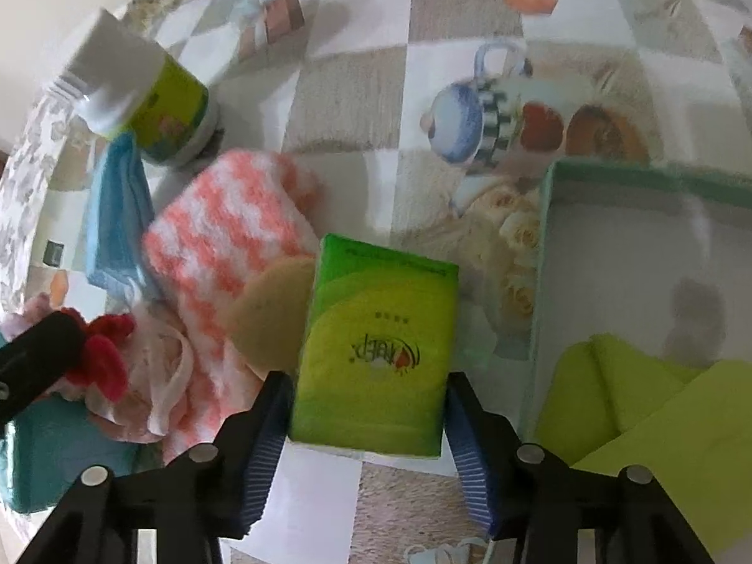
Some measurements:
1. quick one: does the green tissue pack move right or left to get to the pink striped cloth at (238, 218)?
Left.
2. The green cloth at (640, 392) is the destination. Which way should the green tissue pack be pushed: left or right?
Right.
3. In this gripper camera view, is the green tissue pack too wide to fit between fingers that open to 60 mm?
No.
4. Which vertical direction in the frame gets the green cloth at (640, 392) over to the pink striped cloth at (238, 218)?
Up.
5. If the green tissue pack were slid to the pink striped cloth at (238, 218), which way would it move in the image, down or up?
Up.
